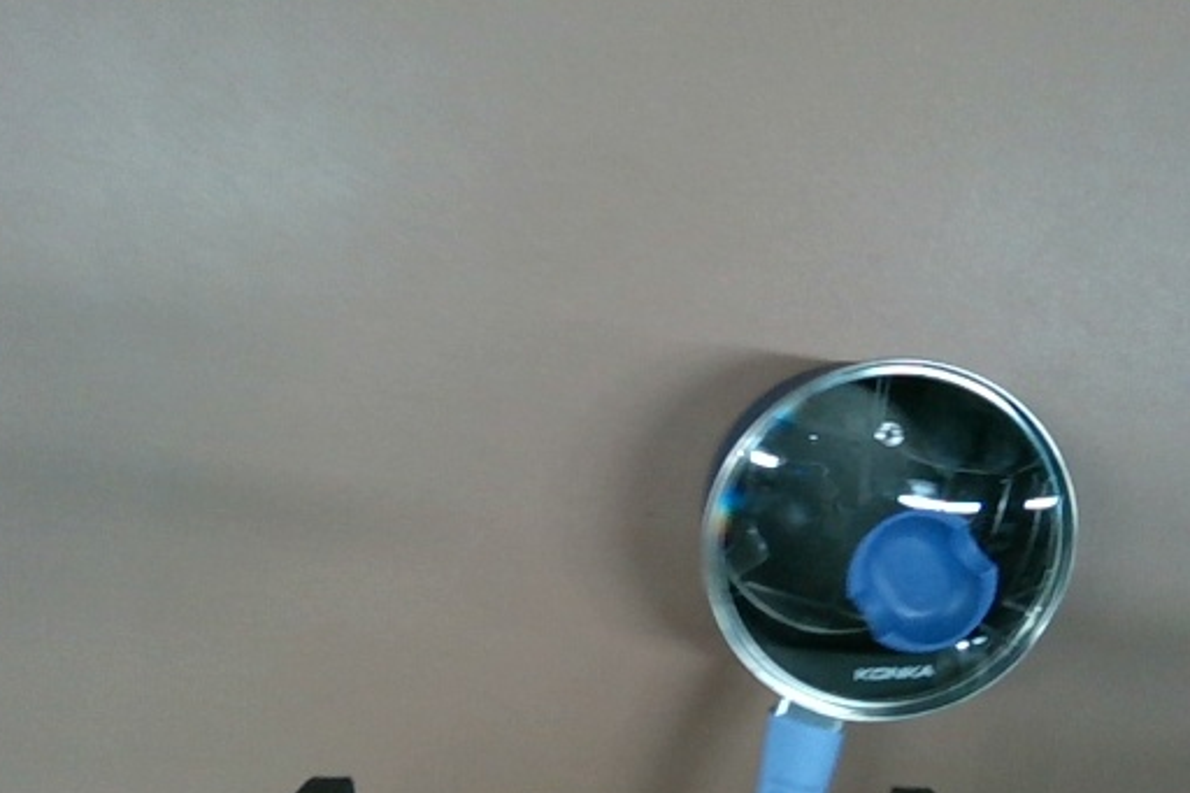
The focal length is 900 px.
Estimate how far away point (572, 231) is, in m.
0.46
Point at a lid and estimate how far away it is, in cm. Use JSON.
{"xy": [900, 591], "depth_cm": 36.6}
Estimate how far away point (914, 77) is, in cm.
44.7
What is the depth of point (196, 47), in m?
0.43
